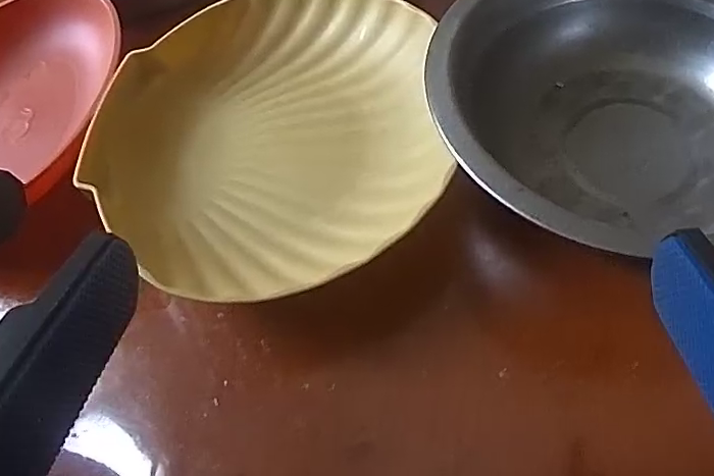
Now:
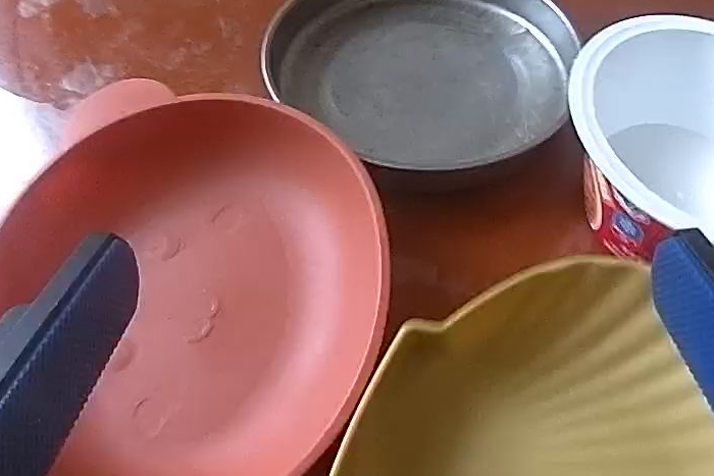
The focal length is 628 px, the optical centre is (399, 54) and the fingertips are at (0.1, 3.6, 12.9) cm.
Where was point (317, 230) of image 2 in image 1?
[87, 45]
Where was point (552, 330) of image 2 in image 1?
[241, 46]
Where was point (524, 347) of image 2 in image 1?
[223, 61]
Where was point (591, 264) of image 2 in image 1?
out of view
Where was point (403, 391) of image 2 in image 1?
[137, 96]
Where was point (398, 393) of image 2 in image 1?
[133, 98]
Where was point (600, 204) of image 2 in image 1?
out of view
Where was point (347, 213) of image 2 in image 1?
[98, 23]
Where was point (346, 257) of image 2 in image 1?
[103, 48]
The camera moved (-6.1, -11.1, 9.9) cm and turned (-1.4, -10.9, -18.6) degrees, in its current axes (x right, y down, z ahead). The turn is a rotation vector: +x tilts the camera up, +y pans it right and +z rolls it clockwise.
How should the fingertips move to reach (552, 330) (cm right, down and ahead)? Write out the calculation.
In image 1: (241, 46)
Lens distortion: too large to triangulate
Depth ≈ 17.9 cm
Right of the camera ≈ 4.8 cm
Down from the camera ≈ 8.6 cm
From the fingertips = (right, down, depth) - fingertips = (4.8, 8.6, 17.9) - (0.1, 3.6, 12.9) = (4.7, 5.0, 5.0) cm
Between the fingers? no
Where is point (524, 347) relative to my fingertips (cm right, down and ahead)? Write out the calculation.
In image 1: (223, 61)
Lens distortion: too large to triangulate
Depth ≈ 17.6 cm
Right of the camera ≈ 3.9 cm
Down from the camera ≈ 9.0 cm
From the fingertips = (right, down, depth) - fingertips = (3.9, 9.0, 17.6) - (0.1, 3.6, 12.9) = (3.8, 5.4, 4.7) cm
Between the fingers? no
